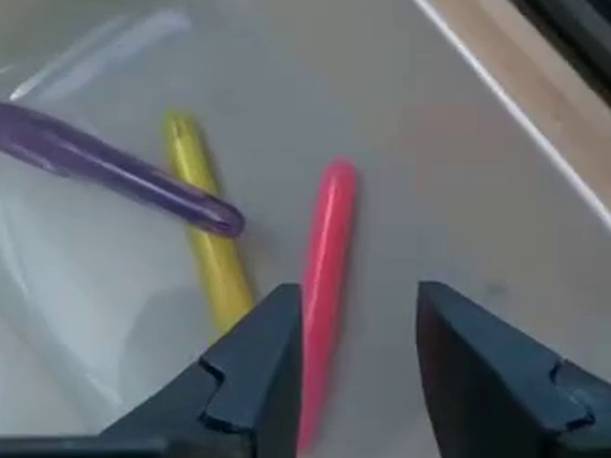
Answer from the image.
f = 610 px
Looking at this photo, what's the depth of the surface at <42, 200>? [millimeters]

~188 mm

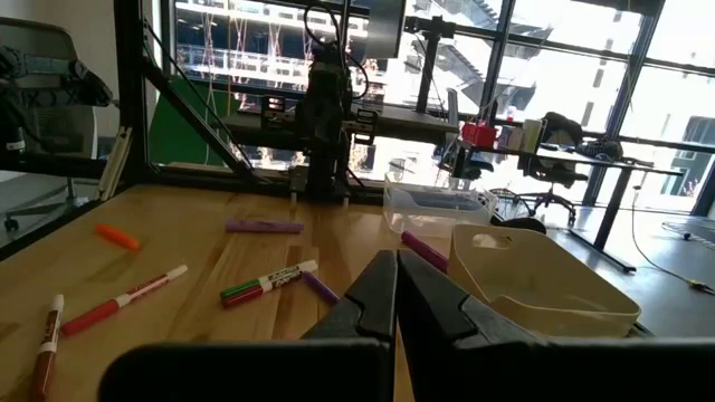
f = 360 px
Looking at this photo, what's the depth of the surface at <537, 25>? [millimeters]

~3252 mm

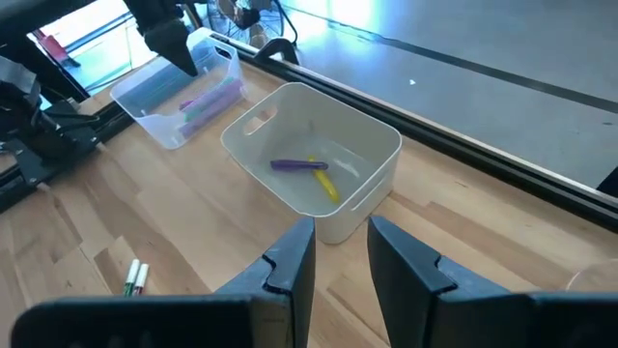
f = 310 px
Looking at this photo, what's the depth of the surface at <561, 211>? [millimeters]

~337 mm

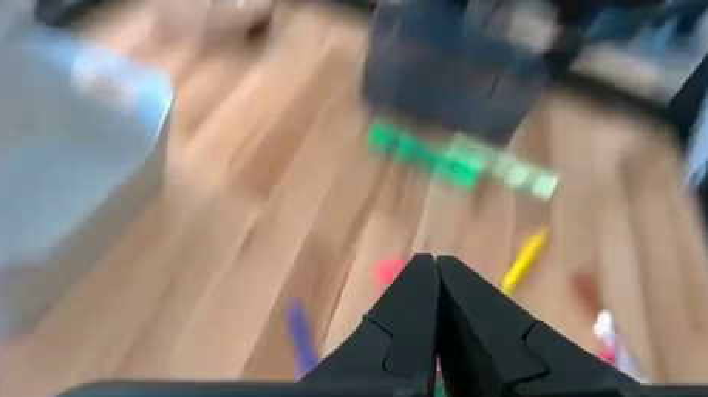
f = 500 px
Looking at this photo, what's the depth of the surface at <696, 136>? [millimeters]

~619 mm

